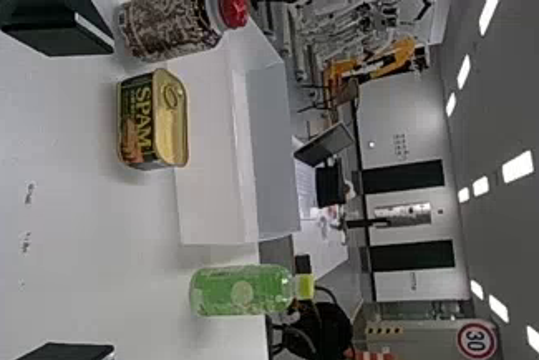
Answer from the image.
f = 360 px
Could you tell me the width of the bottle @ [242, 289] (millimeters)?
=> It's about 59mm across.
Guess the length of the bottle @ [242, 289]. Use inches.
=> 6in or so.
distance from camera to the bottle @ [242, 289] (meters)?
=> Its depth is about 0.44m.
